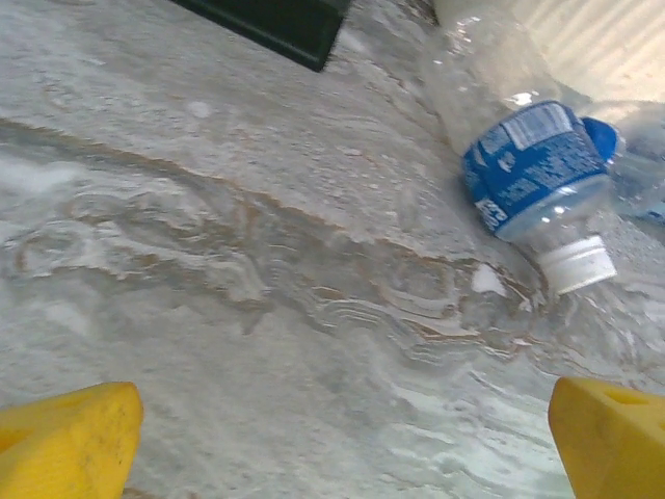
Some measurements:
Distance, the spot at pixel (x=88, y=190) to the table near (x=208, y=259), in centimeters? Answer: That's roughly 5.8 cm.
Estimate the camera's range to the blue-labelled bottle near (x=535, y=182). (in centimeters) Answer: 19.6 cm from the camera.
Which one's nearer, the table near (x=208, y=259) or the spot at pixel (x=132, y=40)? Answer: The table near (x=208, y=259) is in front.
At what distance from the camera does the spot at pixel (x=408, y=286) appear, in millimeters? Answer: Estimated at 209 mm.
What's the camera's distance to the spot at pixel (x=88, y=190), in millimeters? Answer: 174 mm.
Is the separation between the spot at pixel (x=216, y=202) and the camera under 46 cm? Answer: Yes.
